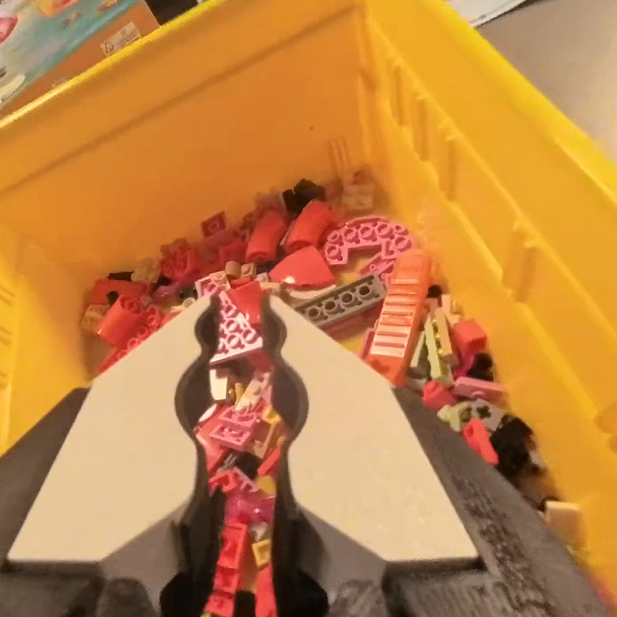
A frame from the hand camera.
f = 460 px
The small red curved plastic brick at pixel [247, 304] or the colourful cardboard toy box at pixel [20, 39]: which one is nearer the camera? small red curved plastic brick
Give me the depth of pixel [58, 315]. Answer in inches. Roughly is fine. 9
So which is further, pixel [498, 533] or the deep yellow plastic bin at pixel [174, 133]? deep yellow plastic bin at pixel [174, 133]
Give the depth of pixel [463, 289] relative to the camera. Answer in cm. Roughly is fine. 18
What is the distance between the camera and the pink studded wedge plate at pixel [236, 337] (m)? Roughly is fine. 0.20
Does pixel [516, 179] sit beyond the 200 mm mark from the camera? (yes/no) No.
